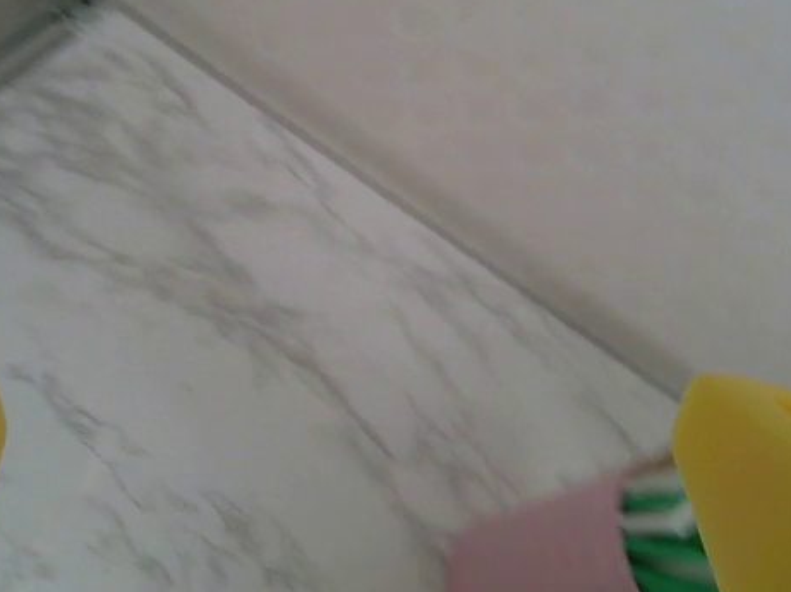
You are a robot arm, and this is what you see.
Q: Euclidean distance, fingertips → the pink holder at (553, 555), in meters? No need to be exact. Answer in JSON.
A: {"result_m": 0.36}
